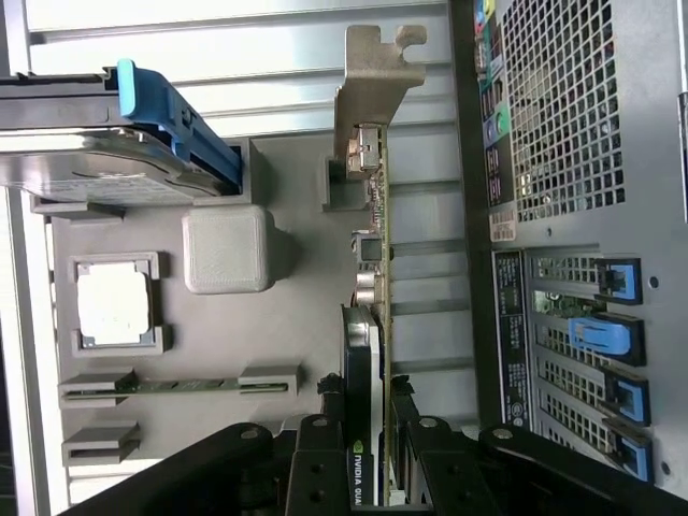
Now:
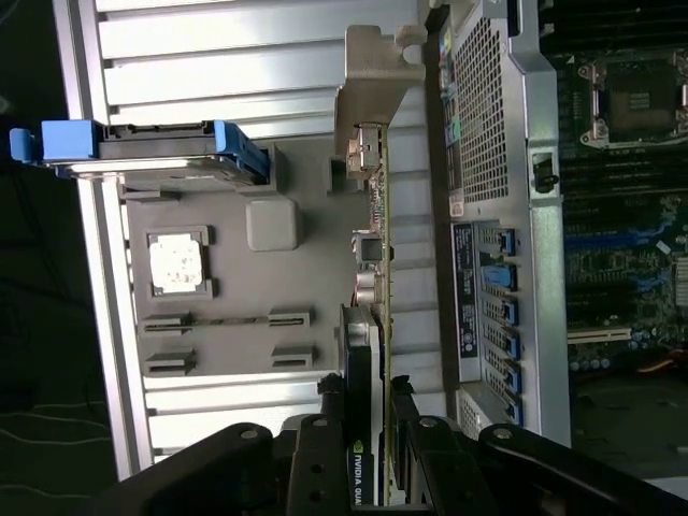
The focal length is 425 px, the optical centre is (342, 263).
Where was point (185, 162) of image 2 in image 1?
[80, 141]
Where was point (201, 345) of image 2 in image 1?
[148, 417]
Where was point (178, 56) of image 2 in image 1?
[130, 30]
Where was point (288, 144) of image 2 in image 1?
[272, 145]
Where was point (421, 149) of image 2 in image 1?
[450, 152]
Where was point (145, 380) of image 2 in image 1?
[71, 462]
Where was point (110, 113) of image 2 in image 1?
hidden
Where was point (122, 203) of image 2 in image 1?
[47, 222]
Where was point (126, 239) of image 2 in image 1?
[51, 269]
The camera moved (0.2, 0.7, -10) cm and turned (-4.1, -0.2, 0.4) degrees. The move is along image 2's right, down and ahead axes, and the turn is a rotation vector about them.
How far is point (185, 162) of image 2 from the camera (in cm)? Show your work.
Match in image 1: (80, 141)
Lens distortion: small
Corrected for the turn = (80, 141) rotated by (4.1, 0.2, -0.4) degrees = (75, 110)
Disparity in x = 75 - 185 = -110 px
Pixels from centre = 75 - 342 = -267 px
Depth = (focal length * move right - pixels from centre * move ahead) / disparity = (425 * 0.2 - (-267) * (-10)) / (-110) = (85 - 2670) / (-110) = -2585 / (-110) = 23.5 cm
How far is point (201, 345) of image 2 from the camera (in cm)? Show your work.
Match in image 1: (148, 417)
Lens distortion: small
Corrected for the turn = (148, 417) rotated by (4.1, 0.2, -0.4) degrees = (155, 384)
Disparity in x = 155 - 201 = -46 px
Pixels from centre = 155 - 342 = -187 px
Depth = (focal length * move right - pixels from centre * move ahead) / disparity = (425 * 0.2 - (-187) * (-10)) / (-46) = (85 - 1870) / (-46) = -1785 / (-46) = 38.8 cm
